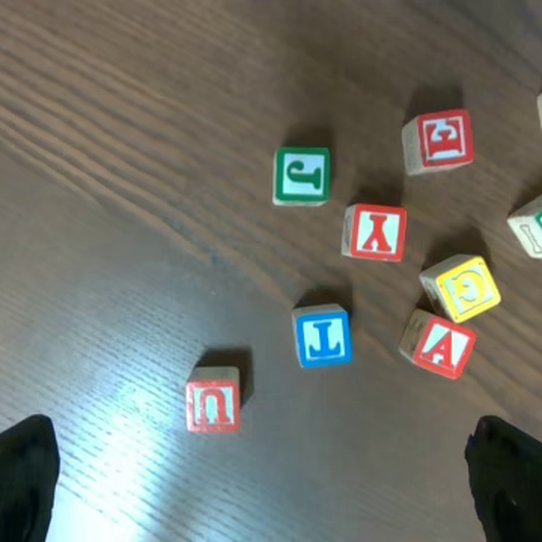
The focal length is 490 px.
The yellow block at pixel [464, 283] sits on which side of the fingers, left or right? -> right
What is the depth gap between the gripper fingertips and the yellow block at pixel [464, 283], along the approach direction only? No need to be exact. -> 18 cm
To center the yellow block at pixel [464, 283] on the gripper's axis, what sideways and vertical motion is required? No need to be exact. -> 12 cm to the right / 6 cm down
